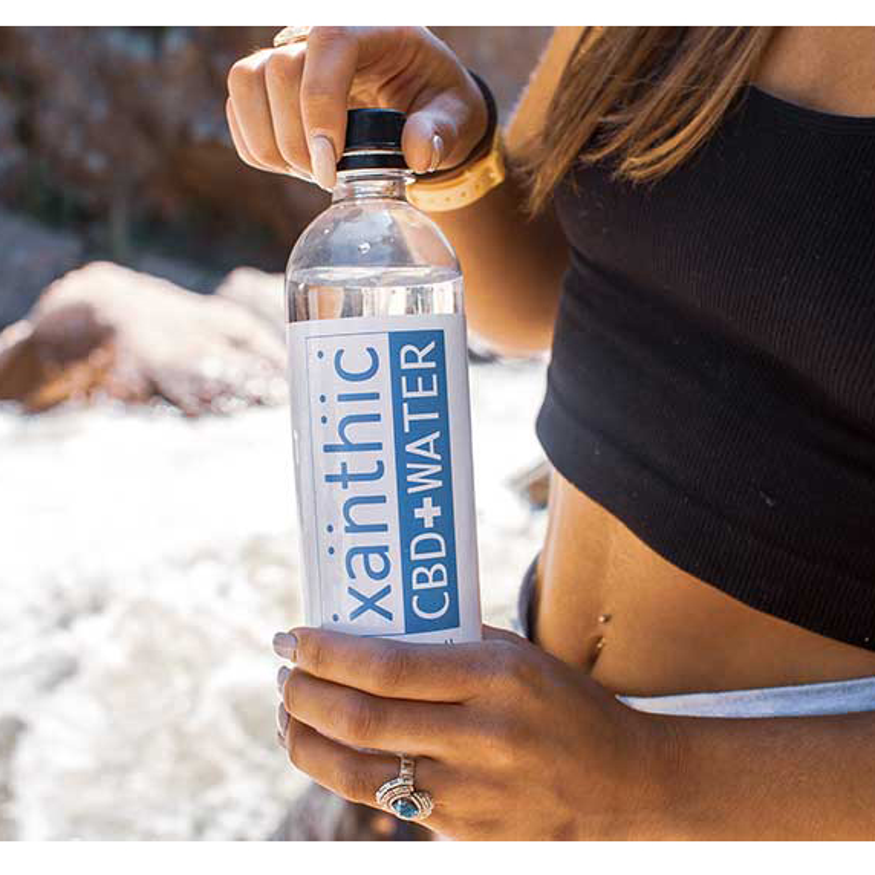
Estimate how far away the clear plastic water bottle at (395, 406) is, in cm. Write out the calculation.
Edge pixels: (365, 107), (392, 638)
True size ≈ 37.4 cm
Size in pixels = sqrt((392 - 365)^2 + (638 - 107)^2) = 532 px
Focal length ≈ 1230 px
Distance from the camera = focal length * true size / size in pixels = 1230 * 37.4 / 532 = 86.5 cm
